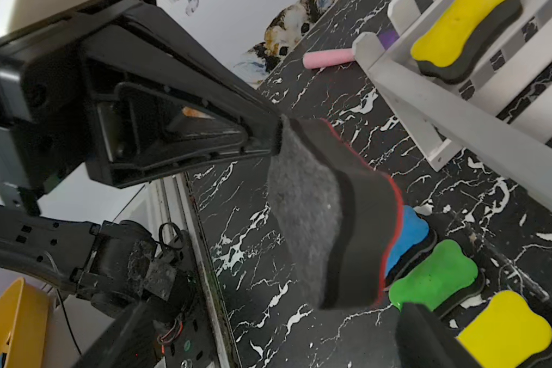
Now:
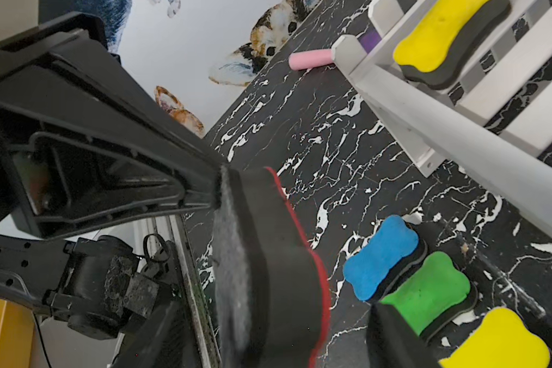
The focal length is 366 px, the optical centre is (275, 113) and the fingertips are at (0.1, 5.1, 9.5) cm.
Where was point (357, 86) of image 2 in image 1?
[376, 79]
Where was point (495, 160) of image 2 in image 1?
[508, 146]
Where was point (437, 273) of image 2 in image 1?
[447, 259]
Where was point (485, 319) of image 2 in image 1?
[492, 302]
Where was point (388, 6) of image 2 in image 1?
[406, 6]
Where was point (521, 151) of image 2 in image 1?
[531, 137]
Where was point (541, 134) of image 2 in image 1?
[547, 126]
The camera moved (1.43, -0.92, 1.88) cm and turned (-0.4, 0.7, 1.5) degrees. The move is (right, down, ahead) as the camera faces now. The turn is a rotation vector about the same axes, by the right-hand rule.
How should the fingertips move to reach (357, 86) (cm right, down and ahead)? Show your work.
In image 1: (376, 79)
Lens distortion: small
With the camera's turn undone = (376, 79) rotated by (0.4, -0.7, -1.5) degrees = (370, 74)
Parallax in x = 370 − 357 = 13 px
Pixels from centre = 370 − 275 = 95 px
Depth = (focal length × move right − pixels from centre × move ahead) / parallax = (366 × 1.43 − 95 × 1.88) / 13 = (523.38 − 178.6) / 13 = 344.78 / 13 = 26.5 cm
Right of the camera ≈ 5.9 cm
Down from the camera ≈ -1.8 cm
Offset = (right, down, depth) − fingertips = (5.9, -1.8, 26.5) − (0.1, 5.1, 9.5) = (5.8, -6.9, 17.0) cm
Between the fingers? no
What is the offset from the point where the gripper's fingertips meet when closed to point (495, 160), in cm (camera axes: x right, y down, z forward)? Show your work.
In image 1: (508, 146)
Lens distortion: small
With the camera's turn undone = (508, 146) rotated by (0.4, -0.7, -1.5) degrees = (502, 137)
Parallax in y = 137 − 160 = -23 px
Pixels from centre = 137 − 113 = 24 px
Depth = (focal length × move down − pixels from centre × move ahead) / parallax = (366 × (-0.92) − 24 × 1.88) / (-23) = (-336.72 − 45.12) / (-23) = -381.84 / (-23) = 16.6 cm
Right of the camera = (x − centre x) × depth / focal length = (495 − 275) × 16.6 / 366 = 10.0 cm
Down from the camera = (y − centre y) × depth / focal length = (160 − 113) × 16.6 / 366 = 2.1 cm
Offset = (right, down, depth) − fingertips = (10.0, 2.1, 16.6) − (0.1, 5.1, 9.5) = (9.9, -3.0, 7.1) cm
Between the fingers? no
